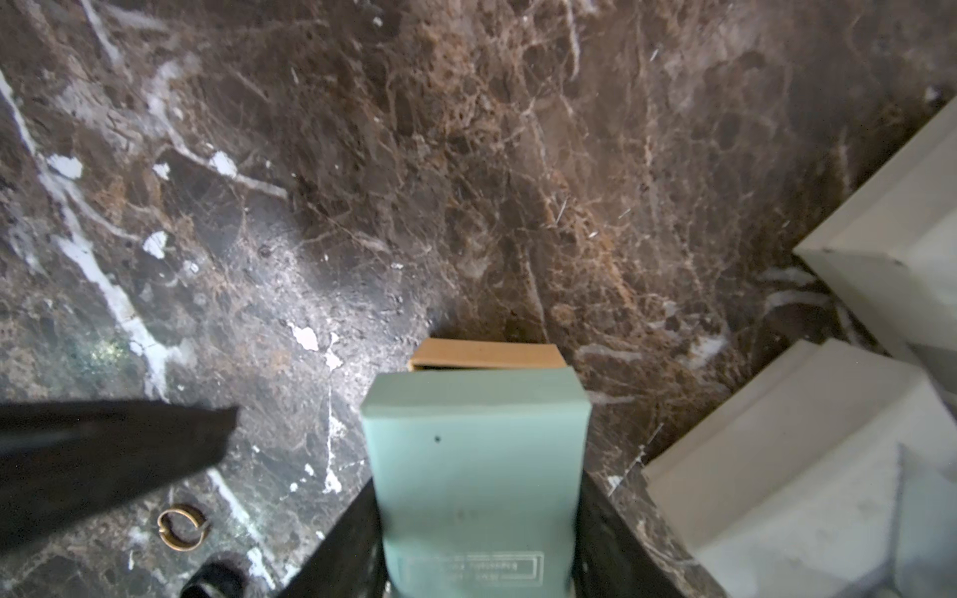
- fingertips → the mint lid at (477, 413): 0.037 m.
